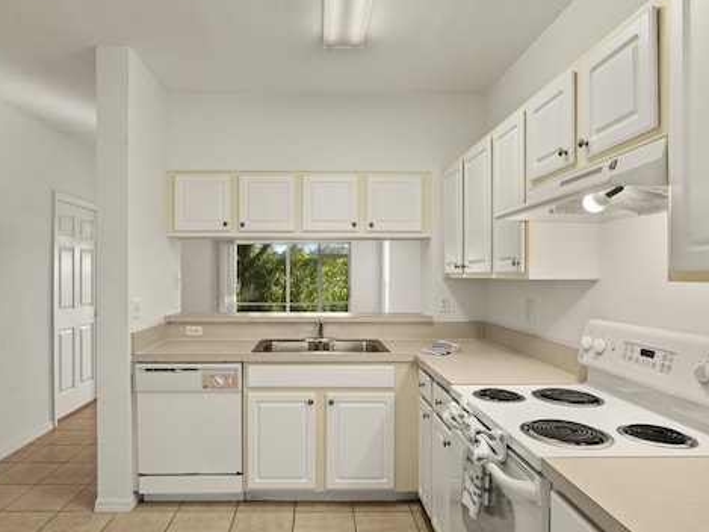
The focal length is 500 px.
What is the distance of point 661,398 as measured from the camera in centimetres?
171

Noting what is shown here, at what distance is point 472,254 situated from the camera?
285 cm

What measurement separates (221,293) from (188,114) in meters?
1.31

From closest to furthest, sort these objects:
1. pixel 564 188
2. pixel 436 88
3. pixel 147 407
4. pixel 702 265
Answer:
pixel 702 265
pixel 564 188
pixel 147 407
pixel 436 88

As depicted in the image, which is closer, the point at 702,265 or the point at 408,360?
the point at 702,265

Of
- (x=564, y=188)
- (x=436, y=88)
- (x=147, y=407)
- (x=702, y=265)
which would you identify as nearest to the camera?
(x=702, y=265)

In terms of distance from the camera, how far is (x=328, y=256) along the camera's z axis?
12.1 ft

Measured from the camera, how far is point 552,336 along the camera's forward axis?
8.53 ft

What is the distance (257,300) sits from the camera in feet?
12.0

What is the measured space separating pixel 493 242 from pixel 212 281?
83.9 inches

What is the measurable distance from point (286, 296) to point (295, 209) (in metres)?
0.68

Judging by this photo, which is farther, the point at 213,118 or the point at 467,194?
the point at 213,118

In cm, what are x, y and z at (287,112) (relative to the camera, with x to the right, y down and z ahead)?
(-47, -108, 351)

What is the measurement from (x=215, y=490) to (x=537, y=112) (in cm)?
260

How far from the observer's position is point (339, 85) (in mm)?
3363

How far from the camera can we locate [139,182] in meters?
2.94

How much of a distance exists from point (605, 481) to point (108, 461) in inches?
104

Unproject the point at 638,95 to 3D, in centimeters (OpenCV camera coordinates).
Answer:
(78, -47, 143)

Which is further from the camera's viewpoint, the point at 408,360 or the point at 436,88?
the point at 436,88

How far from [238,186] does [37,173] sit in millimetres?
1894

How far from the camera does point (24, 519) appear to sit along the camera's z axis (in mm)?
2620

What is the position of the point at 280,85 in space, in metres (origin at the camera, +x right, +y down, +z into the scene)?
(-0.50, -1.21, 3.35)

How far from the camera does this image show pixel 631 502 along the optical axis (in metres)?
1.07
